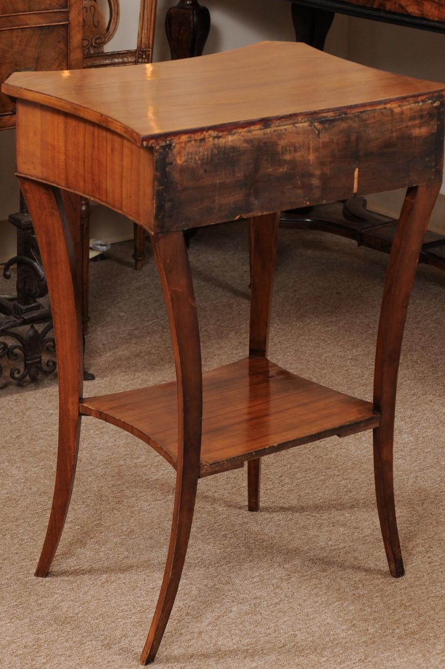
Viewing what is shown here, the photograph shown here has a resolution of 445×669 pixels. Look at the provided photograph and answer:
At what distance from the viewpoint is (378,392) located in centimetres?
282

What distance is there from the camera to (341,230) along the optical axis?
5.51m

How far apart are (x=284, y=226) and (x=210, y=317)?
1.06 m

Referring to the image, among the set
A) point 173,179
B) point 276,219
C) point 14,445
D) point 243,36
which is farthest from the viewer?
point 243,36

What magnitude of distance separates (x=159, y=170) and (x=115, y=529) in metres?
1.23

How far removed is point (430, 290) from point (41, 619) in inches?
104

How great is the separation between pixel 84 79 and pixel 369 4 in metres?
1.75

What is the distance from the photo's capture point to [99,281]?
5.36 metres

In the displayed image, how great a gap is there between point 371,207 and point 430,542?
3.41 meters

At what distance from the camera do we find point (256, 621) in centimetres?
287

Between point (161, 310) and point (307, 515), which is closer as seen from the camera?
point (307, 515)

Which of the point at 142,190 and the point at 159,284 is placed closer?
the point at 142,190

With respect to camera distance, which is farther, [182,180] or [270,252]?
[270,252]

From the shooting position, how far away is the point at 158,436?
8.85 ft

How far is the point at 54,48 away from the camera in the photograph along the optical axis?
153 inches

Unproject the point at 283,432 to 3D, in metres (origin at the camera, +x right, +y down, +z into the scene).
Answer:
(0.09, 0.14, 2.72)

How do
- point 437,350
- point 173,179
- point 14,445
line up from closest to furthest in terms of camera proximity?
1. point 173,179
2. point 14,445
3. point 437,350

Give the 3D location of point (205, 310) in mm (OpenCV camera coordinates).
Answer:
(-47, -65, 4990)

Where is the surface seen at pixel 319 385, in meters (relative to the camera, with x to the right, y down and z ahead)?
(0.16, 0.08, 2.98)

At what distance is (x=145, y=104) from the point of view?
2389 mm

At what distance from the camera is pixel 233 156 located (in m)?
2.30

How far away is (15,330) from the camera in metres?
4.71

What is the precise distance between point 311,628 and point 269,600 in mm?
134
